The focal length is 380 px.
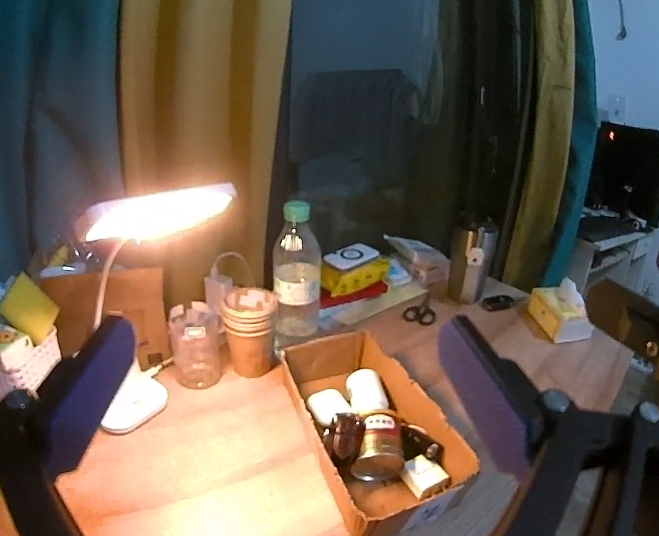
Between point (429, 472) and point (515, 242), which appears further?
point (515, 242)

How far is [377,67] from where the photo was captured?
2.804 feet

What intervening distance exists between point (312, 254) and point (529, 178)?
1.023 metres

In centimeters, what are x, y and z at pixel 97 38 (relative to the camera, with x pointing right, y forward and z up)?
(-27.1, 33.0, 26.6)

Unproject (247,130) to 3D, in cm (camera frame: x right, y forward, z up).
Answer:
(-12.1, 53.5, 20.4)

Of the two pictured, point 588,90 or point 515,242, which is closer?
point 588,90

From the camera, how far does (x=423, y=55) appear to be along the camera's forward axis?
0.999 m

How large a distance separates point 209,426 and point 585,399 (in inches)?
20.43

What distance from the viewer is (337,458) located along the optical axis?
355mm

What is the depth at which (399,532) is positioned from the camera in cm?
30.0

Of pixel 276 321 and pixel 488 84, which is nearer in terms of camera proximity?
pixel 276 321

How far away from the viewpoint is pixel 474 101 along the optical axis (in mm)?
1134

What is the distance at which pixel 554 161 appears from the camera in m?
1.073

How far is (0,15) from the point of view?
0.261 metres

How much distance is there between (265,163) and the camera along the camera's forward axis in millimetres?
580

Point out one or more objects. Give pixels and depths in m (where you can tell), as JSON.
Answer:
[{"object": "open cardboard box", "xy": [417, 510], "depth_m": 0.277}, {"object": "tin can", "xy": [376, 448], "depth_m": 0.346}, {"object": "steel flask", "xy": [473, 261], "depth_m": 0.659}, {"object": "glass", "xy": [196, 351]}, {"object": "water bottle", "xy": [298, 279]}, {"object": "tissue box", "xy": [554, 311], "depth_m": 0.584}]

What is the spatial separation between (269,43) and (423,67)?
2.292ft

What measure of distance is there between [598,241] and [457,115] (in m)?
0.688
